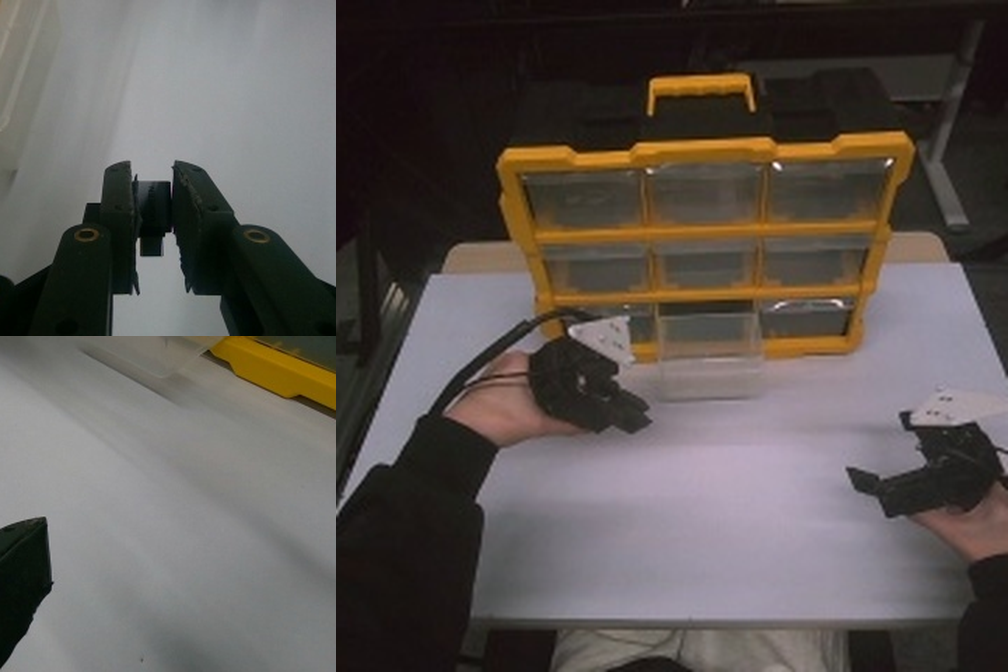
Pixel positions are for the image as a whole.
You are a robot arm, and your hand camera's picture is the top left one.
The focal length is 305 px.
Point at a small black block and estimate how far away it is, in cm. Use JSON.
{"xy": [153, 213], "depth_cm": 9.3}
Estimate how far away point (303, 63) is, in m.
0.254
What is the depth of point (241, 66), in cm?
25.3
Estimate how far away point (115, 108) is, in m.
0.241
